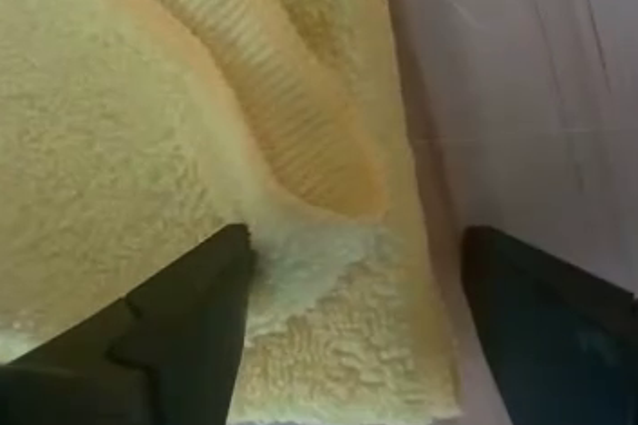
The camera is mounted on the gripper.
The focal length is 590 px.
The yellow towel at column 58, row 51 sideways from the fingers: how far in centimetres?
left: 5.8 centimetres
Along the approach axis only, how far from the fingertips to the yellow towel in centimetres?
approx. 1.7 centimetres
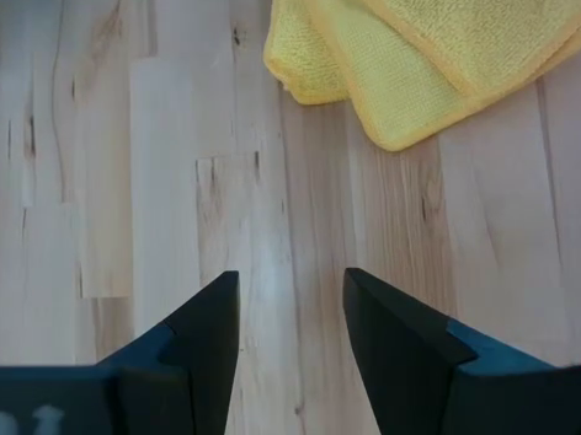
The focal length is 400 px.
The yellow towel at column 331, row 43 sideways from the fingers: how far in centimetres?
right: 2.8 centimetres
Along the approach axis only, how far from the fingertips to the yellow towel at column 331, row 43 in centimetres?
approx. 11.6 centimetres
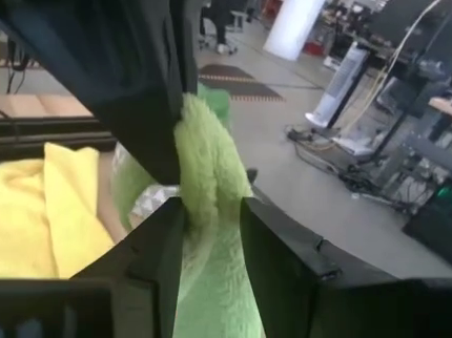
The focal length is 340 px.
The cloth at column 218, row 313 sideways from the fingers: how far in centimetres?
right: 0.3 centimetres
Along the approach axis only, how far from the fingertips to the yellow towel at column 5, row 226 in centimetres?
approx. 19.4 centimetres
